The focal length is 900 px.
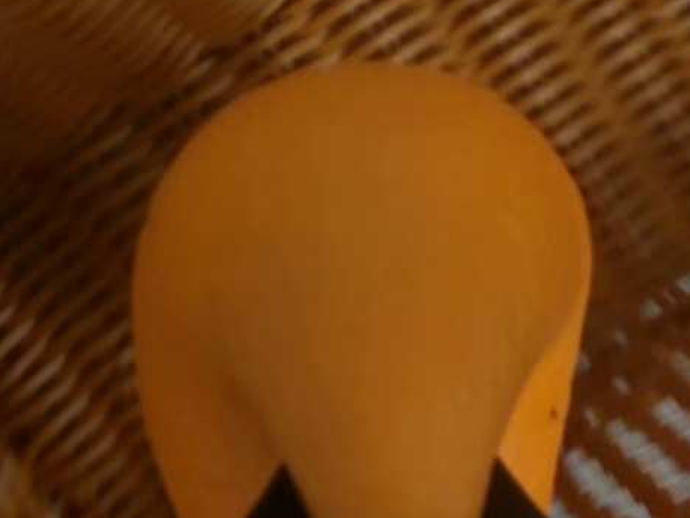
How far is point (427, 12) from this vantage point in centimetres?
22.5

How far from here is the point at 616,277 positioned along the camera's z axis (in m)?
0.237

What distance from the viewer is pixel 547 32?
0.228 meters

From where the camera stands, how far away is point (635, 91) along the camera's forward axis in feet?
0.759

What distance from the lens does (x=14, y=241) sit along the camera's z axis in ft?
0.737

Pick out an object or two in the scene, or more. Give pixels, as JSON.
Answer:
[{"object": "orange", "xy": [356, 304]}]

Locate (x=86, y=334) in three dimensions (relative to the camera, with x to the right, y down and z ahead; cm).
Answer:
(-6.4, 1.9, 22.7)

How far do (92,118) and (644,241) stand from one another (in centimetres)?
14.4

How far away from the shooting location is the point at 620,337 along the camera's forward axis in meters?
0.239

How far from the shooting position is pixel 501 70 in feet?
0.750

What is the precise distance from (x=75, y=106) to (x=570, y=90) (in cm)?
12.2

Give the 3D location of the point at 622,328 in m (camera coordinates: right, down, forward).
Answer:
(0.074, 0.018, 0.239)

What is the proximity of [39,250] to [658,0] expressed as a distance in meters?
0.167

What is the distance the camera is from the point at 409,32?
0.226 meters

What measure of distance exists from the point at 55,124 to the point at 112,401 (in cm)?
6.9
